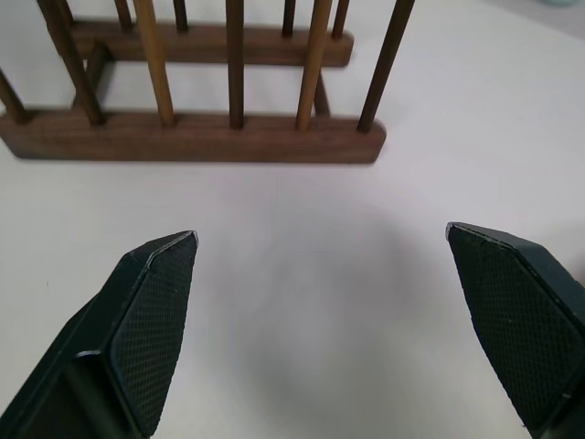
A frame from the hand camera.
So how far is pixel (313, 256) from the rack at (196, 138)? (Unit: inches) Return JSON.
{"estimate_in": 3.5}
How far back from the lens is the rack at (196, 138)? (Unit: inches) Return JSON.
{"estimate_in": 7.7}
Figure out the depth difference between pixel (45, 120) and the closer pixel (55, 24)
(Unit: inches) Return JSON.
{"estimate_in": 1.5}
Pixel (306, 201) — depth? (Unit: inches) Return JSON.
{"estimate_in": 7.7}
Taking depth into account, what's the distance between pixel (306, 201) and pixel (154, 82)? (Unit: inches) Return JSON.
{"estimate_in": 3.8}
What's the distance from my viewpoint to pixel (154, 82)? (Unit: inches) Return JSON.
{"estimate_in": 7.0}
